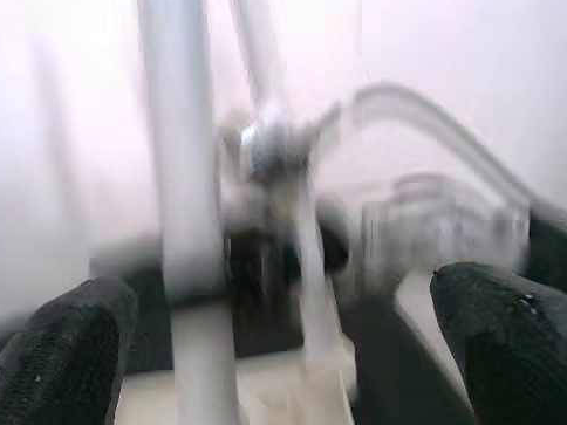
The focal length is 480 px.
I'd like to know the distance between the point at (x=493, y=292) and the point at (x=486, y=351). Give it in centimeters. No need to be exact. Use a full sentence. The direct distance between the point at (x=493, y=292) and the point at (x=486, y=351) works out to 1 cm.
I'd like to know the distance between the point at (x=492, y=406) and the point at (x=45, y=375). Give it in centimeters. No need to be exact. Use a full sentence. The direct distance between the point at (x=492, y=406) and the point at (x=45, y=375) works out to 7 cm.
I'd like to know the distance between the point at (x=473, y=370) and the point at (x=531, y=262). Give it in centimeters. No need to be exact. Use a full sentence. The direct distance between the point at (x=473, y=370) and the point at (x=531, y=262) works out to 28 cm.
Are the camera and the point at (x=45, y=375) separated by more than 14 cm? (Y/N) N
